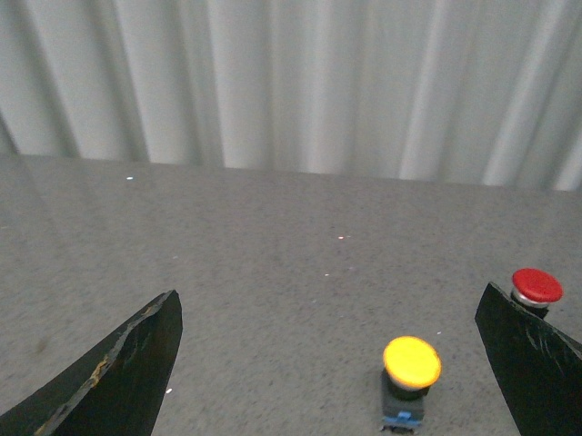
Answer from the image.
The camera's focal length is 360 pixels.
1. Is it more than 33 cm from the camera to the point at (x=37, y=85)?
yes
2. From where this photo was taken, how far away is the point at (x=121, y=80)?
63.9 cm
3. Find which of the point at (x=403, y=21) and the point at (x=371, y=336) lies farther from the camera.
the point at (x=403, y=21)
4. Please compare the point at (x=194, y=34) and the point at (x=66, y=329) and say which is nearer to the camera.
the point at (x=66, y=329)
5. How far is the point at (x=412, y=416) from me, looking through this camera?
25.8 cm
